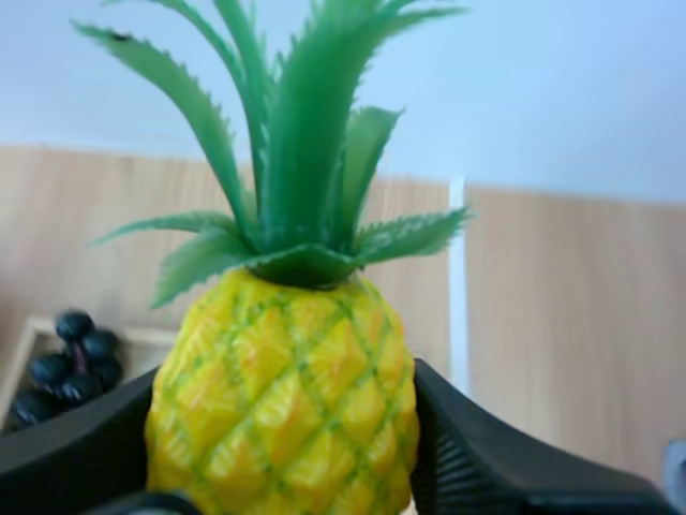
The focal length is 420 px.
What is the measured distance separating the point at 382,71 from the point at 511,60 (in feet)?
0.241

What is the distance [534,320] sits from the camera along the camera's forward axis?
0.312 metres

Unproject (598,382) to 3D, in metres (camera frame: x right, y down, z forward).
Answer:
(0.183, 0.088, 0.298)

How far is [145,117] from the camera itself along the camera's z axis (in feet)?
1.011

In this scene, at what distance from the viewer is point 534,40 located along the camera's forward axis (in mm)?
218

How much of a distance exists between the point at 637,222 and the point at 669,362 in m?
0.114

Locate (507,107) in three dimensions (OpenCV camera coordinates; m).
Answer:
(0.105, -0.099, 0.267)

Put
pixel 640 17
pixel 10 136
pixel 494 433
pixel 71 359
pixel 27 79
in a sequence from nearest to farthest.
pixel 494 433, pixel 640 17, pixel 71 359, pixel 27 79, pixel 10 136

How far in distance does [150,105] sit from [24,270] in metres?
0.159

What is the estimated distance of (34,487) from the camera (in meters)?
0.063

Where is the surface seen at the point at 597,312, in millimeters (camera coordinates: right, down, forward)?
(193, 39, 316)

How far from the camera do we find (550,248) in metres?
0.333

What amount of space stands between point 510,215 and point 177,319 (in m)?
0.274

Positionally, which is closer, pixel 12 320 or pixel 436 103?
pixel 436 103

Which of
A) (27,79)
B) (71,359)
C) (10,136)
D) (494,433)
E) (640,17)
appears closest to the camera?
(494,433)

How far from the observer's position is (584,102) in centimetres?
25.6

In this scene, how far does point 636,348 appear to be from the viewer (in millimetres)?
307

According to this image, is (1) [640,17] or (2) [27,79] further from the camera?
(2) [27,79]

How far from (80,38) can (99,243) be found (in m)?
0.147

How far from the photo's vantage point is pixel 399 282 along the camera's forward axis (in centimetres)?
31.9

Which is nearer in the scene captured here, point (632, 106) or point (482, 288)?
point (632, 106)

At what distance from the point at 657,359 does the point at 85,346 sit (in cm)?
39.7

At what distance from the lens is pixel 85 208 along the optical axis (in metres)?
0.332
